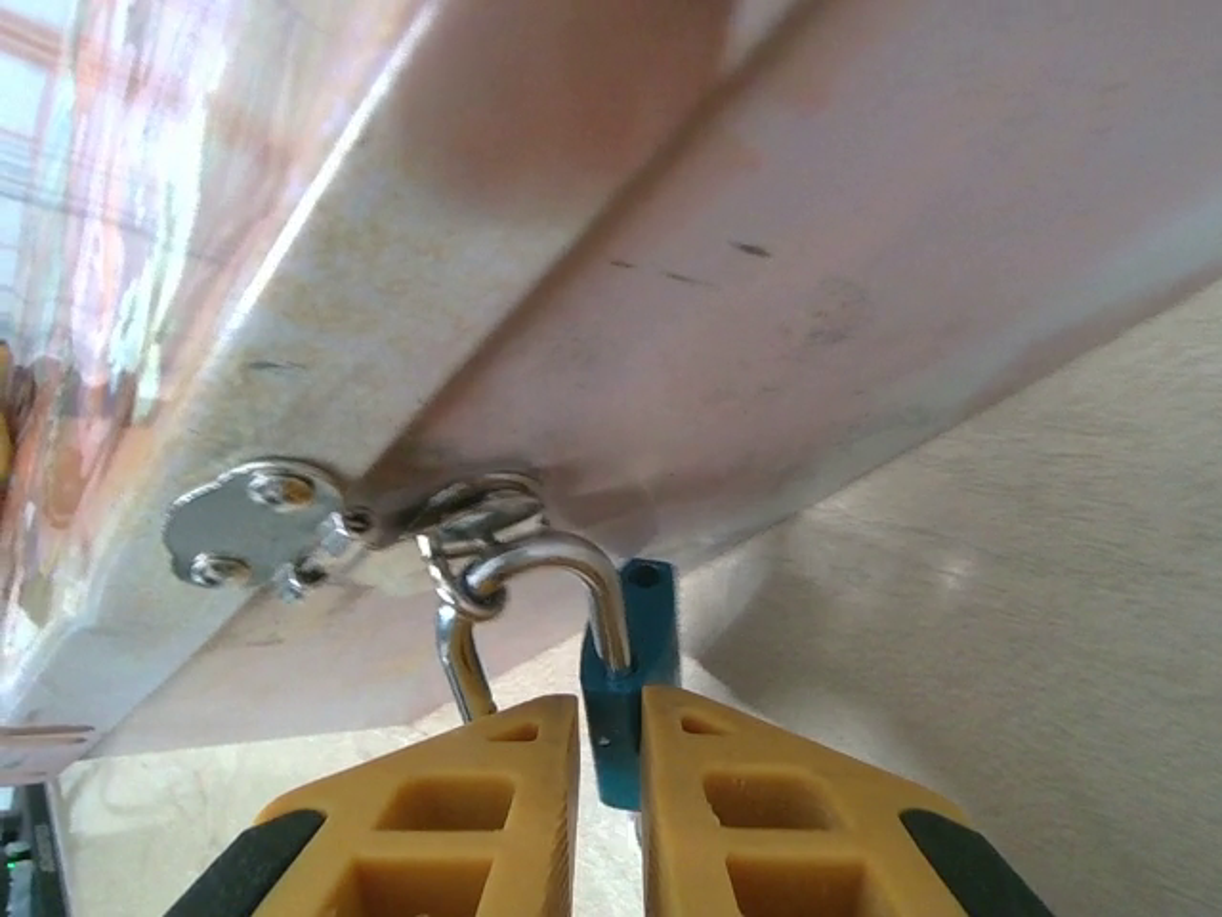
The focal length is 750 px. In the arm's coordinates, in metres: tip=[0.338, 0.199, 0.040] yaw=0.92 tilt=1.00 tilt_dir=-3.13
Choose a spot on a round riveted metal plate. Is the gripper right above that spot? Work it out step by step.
Round riveted metal plate: pixel (239, 526)
Spot straight below the gripper: (615, 724)
Gap right in the picture ~ -0.004 m
Gap up in the picture ~ 0.021 m
Picture right, in the arm's axes = (cos(yaw), sin(yaw)) = (cos(0.92), sin(0.92)) = (0.606, 0.796)
Picture up, in the arm's axes = (-sin(yaw), cos(yaw)) = (-0.796, 0.606)
Move = gap right * picture right + gap up * picture up = -0.004 * (0.606, 0.796) + 0.021 * (-0.796, 0.606) = (-0.019, 0.010) m
Goal = tip + move = (0.338, 0.199) + (-0.019, 0.010) = (0.319, 0.209) m
Length of the move = sqrt((-0.019)**2 + 0.010**2) = 0.021 m
Lined up (within 0.02 m)? 0.021 >= 0.02, so no
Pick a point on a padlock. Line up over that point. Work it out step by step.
Padlock: pixel (642, 621)
Spot straight below the gripper: (615, 724)
Gap right in the picture ~ -0.001 m
Gap up in the picture ~ 0.013 m
Picture right, in the arm's axes = (cos(yaw), sin(yaw)) = (cos(0.92), sin(0.92)) = (0.606, 0.796)
Picture up, in the arm's axes = (-sin(yaw), cos(yaw)) = (-0.796, 0.606)
Move = gap right * picture right + gap up * picture up = -0.001 * (0.606, 0.796) + 0.013 * (-0.796, 0.606) = (-0.011, 0.007) m
Goal = tip + move = (0.338, 0.199) + (-0.011, 0.007) = (0.327, 0.206) m
Length of the move = sqrt((-0.011)**2 + 0.007**2) = 0.013 m
Lined up before the move (within 0.02 m)? 0.013 < 0.02, so yes
